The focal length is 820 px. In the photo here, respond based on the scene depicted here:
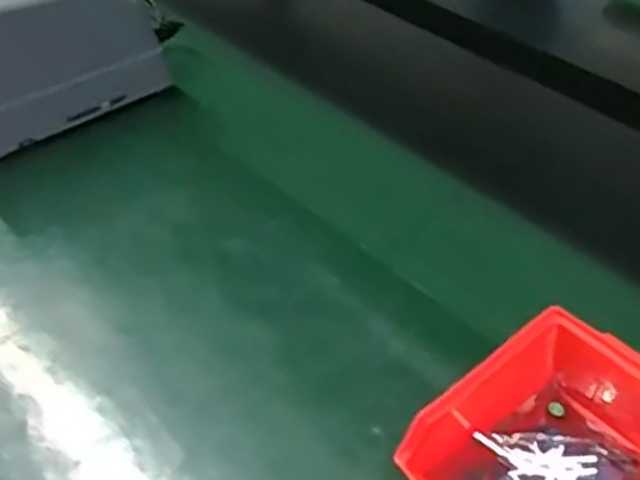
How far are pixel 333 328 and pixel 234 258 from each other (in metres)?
0.109

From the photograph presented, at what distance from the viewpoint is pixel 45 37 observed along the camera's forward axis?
2.388ft

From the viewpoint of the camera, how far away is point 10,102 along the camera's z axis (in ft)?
2.400

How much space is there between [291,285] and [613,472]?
0.259 m

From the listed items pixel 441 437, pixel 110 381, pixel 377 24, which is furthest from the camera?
pixel 377 24

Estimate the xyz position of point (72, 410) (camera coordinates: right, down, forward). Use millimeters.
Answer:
(-157, 108, 549)

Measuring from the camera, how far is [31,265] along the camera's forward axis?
2.168ft

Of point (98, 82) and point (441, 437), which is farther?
point (98, 82)

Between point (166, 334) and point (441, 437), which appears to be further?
point (166, 334)

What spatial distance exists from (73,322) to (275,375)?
16.0 cm

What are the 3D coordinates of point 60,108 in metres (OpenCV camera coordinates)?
(-0.233, -0.120, 0.761)

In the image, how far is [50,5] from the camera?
72.7cm

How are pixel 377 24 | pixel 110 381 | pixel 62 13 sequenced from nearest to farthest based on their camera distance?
pixel 110 381 < pixel 62 13 < pixel 377 24

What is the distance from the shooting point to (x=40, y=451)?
0.525 m

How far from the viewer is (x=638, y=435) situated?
47.6 centimetres

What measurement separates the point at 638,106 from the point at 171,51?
72.7 cm

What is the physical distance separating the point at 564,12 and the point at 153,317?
1241 millimetres

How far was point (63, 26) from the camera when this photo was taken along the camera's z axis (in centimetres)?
73.4

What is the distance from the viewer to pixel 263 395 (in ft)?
1.794

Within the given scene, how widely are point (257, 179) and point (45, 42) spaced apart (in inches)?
8.81

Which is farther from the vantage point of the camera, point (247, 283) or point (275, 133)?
point (275, 133)

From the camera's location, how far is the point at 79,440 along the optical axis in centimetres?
53.1

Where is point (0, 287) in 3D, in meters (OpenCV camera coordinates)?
(-0.237, 0.034, 0.643)
